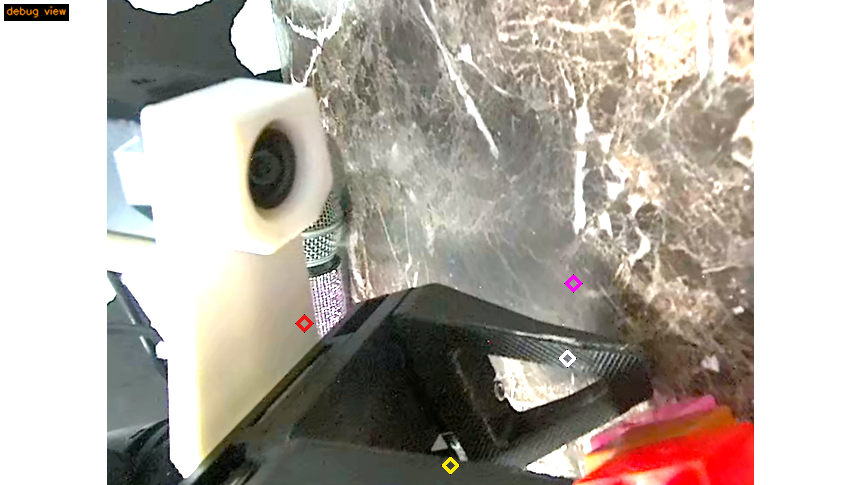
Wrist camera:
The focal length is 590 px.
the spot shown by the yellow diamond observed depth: 133 millimetres.
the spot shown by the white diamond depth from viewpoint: 168 millimetres.
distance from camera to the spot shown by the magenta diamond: 199 millimetres.
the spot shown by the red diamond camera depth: 187 millimetres.
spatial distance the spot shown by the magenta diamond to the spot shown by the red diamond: 84 millimetres.
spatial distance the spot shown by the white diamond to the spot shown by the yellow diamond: 51 millimetres.
